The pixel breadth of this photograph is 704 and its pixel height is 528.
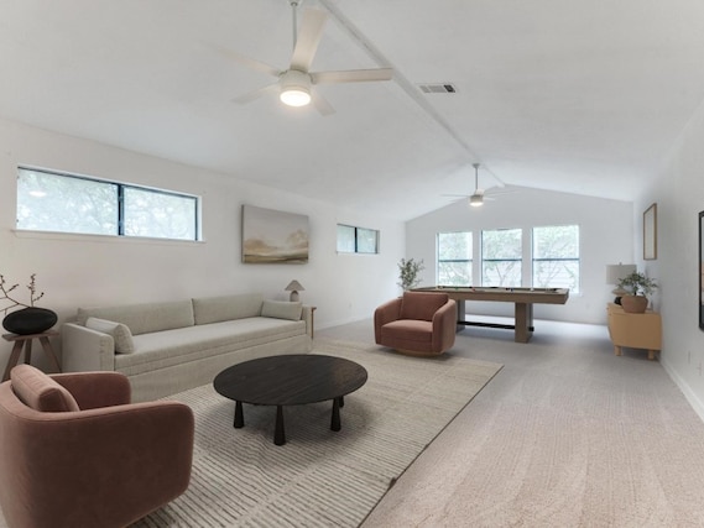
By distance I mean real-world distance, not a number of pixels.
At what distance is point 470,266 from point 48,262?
8418mm

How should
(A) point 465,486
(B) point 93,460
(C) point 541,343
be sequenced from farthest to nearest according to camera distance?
(C) point 541,343, (A) point 465,486, (B) point 93,460

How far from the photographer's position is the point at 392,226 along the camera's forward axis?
9.48m

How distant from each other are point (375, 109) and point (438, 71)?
1.10 metres

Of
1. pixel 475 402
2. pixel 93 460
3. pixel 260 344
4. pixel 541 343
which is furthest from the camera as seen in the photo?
pixel 541 343

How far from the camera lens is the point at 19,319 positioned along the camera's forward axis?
2.74m

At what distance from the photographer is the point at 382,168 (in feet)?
20.1

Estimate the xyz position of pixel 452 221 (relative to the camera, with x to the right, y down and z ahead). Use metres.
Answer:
(2.60, -1.10, 9.49)

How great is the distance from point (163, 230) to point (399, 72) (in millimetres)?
3306

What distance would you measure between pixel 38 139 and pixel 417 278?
8.14m

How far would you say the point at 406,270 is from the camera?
28.2 feet

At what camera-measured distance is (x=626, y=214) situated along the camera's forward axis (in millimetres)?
7626

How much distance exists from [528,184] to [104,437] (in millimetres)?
8723

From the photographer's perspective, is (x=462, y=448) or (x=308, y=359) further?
(x=308, y=359)

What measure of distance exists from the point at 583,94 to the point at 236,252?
174 inches

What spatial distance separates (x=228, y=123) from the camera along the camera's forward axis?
3828 millimetres

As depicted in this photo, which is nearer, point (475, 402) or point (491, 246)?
point (475, 402)

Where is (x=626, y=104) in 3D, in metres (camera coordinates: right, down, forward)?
(2.32, -1.35, 3.15)

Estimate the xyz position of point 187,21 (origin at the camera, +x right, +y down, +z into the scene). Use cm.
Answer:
(-117, -172, 250)

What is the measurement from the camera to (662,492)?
199 centimetres

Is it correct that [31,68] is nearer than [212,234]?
Yes

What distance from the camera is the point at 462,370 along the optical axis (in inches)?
164

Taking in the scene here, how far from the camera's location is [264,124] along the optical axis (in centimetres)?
405
